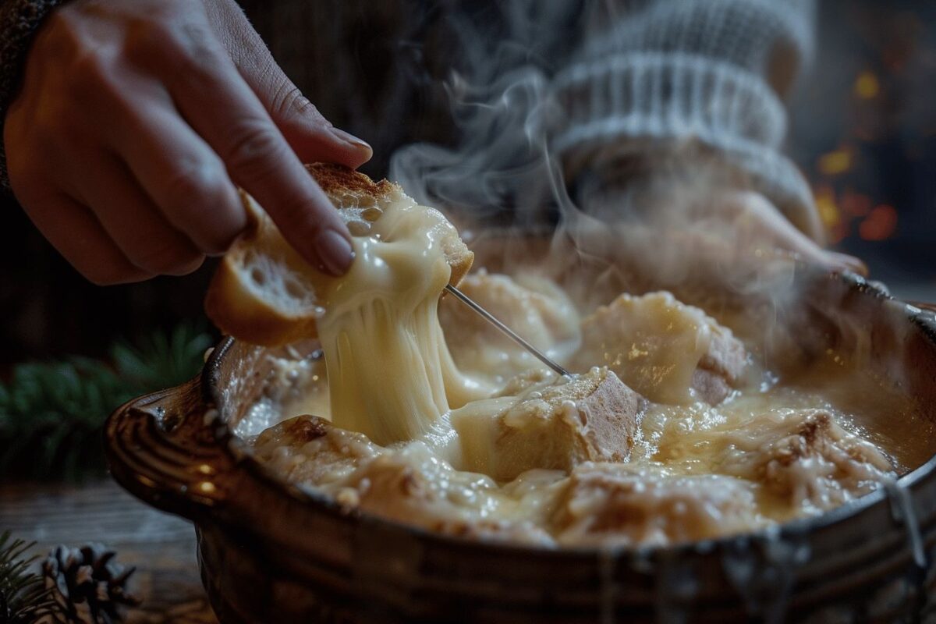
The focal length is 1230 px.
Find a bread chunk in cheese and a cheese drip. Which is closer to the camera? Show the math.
Bread chunk in cheese: pixel (650, 506), depth ≈ 30.0 cm
Cheese drip: pixel (392, 329), depth ≈ 37.7 cm
Comparison: 30.0 < 37.7
Closer to the camera: bread chunk in cheese
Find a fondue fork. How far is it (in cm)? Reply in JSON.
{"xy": [506, 330], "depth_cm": 42.3}
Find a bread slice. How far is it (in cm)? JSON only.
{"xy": [285, 279], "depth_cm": 35.2}
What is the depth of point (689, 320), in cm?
42.4
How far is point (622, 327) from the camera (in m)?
0.437
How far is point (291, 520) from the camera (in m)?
0.296
